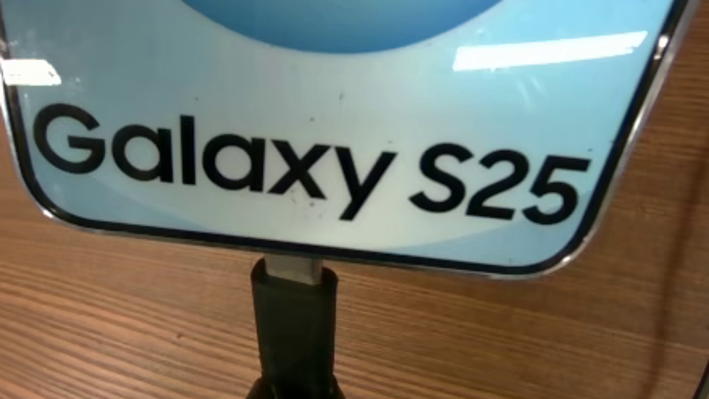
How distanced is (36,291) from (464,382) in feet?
0.941

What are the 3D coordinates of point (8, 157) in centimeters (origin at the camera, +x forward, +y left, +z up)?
(34.3, 24.4, 3.0)

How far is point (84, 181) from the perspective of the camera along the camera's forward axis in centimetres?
6.0

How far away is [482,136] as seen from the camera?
0.191 ft

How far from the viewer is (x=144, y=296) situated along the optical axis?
1.053 ft

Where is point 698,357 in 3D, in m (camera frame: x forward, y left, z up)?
(0.255, -0.156, -0.072)

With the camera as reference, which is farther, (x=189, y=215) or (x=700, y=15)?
(x=700, y=15)

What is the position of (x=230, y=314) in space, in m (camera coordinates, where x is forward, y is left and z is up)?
(0.307, 0.075, -0.069)

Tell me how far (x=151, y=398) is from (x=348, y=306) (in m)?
0.148

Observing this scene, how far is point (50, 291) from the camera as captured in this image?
33.8cm

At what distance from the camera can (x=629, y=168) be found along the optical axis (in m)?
0.259

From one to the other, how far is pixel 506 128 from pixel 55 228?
0.354 meters

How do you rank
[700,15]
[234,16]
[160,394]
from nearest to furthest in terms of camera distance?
1. [234,16]
2. [700,15]
3. [160,394]

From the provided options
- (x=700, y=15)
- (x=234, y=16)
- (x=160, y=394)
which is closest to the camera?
(x=234, y=16)

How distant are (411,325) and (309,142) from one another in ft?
0.785

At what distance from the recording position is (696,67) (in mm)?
252

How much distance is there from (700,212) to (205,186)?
259mm

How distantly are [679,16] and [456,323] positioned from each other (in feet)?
0.788

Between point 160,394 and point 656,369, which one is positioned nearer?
point 656,369

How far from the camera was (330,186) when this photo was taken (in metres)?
0.061

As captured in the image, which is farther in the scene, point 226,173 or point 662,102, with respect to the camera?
point 662,102

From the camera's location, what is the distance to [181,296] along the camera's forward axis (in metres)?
0.315

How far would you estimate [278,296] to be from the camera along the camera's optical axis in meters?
0.075
